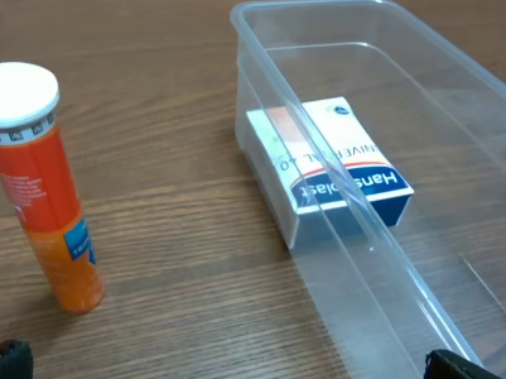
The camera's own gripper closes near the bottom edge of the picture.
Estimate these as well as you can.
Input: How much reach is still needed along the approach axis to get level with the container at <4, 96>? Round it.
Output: That'd be 7 centimetres.
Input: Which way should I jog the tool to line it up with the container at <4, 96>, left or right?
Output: Easy: left.
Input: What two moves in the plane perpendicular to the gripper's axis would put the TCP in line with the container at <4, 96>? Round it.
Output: Move 7 centimetres left and 5 centimetres up.
